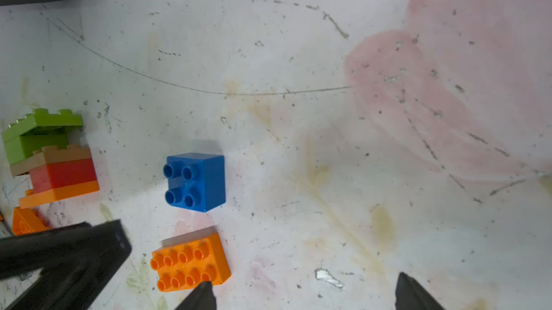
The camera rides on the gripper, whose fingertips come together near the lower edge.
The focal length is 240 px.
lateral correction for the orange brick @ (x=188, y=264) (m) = left 0.085
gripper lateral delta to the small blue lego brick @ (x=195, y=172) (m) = left 0.067
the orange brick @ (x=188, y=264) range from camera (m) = 0.177
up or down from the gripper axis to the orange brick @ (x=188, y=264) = down
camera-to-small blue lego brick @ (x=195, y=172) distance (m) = 0.148
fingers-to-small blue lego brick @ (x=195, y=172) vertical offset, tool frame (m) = up 0.013
